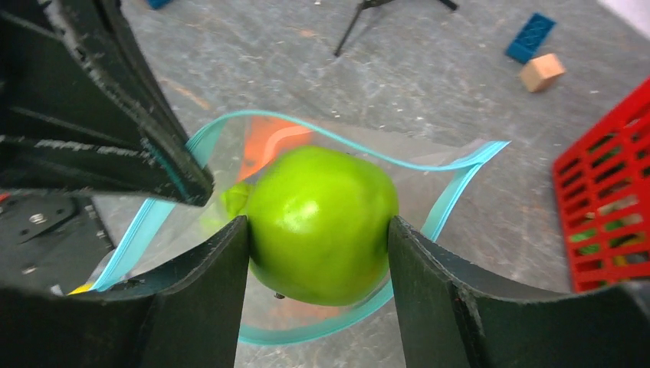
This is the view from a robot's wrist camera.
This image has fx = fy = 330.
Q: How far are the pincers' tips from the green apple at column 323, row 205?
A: approx 2.0 centimeters
